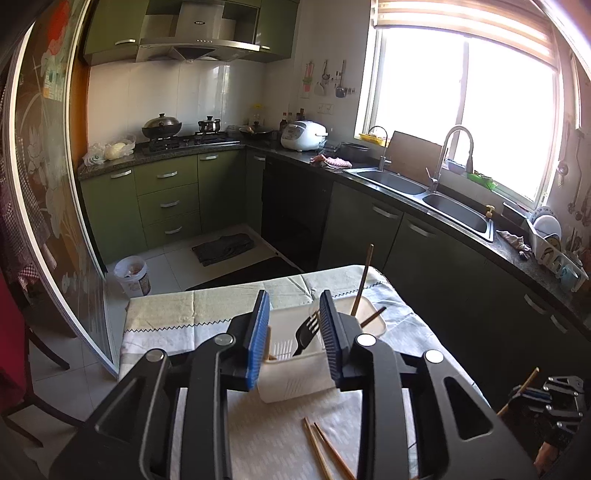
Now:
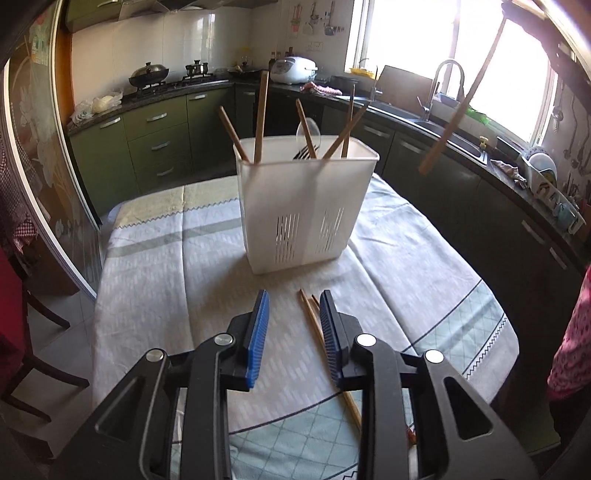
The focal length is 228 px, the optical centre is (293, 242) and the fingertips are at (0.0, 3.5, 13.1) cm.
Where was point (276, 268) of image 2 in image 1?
[284, 398]
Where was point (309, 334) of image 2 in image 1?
[310, 454]
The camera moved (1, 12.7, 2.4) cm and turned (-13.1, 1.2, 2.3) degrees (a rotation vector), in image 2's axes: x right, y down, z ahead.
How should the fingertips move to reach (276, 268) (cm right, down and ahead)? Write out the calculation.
Match in image 1: (284, 398)
Lens distortion: too large to triangulate
Depth by eye ~ 29.3 cm
Right of the camera = (x - centre x) * depth / focal length = (276 - 293) * 29.3 / 228 = -2.2 cm
Down from the camera = (y - centre y) * depth / focal length = (268 - 242) * 29.3 / 228 = 3.3 cm
From the fingertips = (right, down, depth) - fingertips = (-2.2, 3.3, 29.3) - (0.0, 3.5, 13.1) = (-2.2, -0.2, 16.2) cm
Between the fingers? no
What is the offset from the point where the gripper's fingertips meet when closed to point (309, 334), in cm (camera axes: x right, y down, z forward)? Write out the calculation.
Match in image 1: (310, 454)
Lens distortion: too large to triangulate
Depth by eye ~ 24.0 cm
Right of the camera ~ 1.7 cm
Down from the camera ~ 10.4 cm
From the fingertips = (right, down, depth) - fingertips = (1.7, 10.4, 24.0) - (0.0, 3.5, 13.1) = (1.7, 6.9, 10.9) cm
Between the fingers? no
